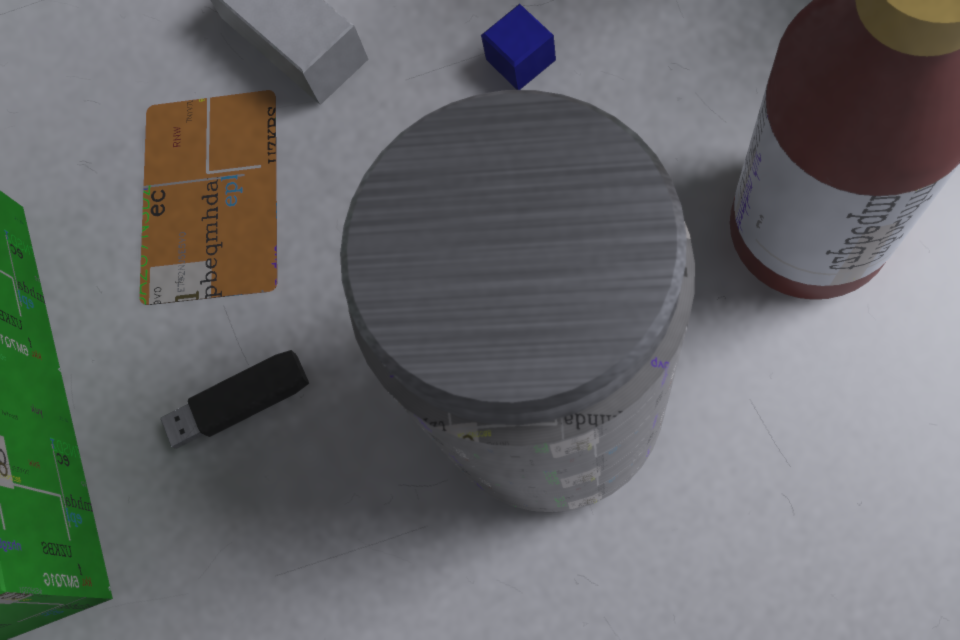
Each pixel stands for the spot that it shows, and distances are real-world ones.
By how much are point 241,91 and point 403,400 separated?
9.00 inches

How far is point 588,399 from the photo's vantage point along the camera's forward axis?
0.655 ft

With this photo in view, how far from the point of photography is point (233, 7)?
0.384 m

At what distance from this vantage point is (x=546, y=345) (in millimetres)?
198

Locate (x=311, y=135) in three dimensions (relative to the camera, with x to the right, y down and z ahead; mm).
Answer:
(-66, -73, 392)

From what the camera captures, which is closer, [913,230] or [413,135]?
[413,135]

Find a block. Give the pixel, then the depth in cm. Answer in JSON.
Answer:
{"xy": [519, 47], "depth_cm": 37.0}

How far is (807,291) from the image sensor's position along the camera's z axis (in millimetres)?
341

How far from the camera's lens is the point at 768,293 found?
0.350m

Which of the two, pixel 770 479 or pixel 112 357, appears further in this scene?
pixel 112 357

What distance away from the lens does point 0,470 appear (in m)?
0.306

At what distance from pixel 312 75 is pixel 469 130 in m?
0.182

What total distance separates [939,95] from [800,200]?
0.055 meters

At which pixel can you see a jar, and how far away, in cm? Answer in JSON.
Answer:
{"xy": [523, 291], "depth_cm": 20.2}

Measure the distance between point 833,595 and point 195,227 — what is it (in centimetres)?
26.4

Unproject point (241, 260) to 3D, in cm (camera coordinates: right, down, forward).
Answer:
(-9.1, -2.3, 37.9)

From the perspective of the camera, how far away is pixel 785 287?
344 millimetres

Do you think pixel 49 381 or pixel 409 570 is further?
pixel 49 381

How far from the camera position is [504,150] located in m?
0.212
